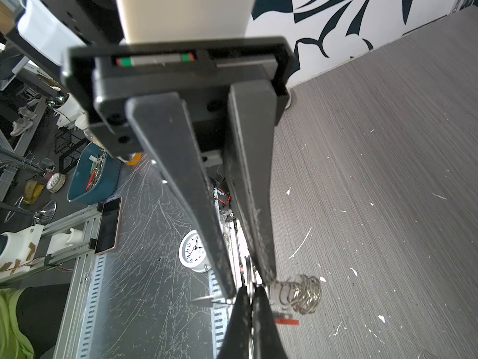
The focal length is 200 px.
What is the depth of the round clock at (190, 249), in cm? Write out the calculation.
Real size ≈ 8.6 cm
Edge pixels: (185, 235), (198, 272)
Apparent size = √((198 - 185)² + (272 - 235)²) = 39 px
Depth = focal length × real size / apparent size = 200 × 8.6 / 39 = 44.1 cm
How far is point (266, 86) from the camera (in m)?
0.092
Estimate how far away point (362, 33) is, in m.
0.615
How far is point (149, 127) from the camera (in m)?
0.077
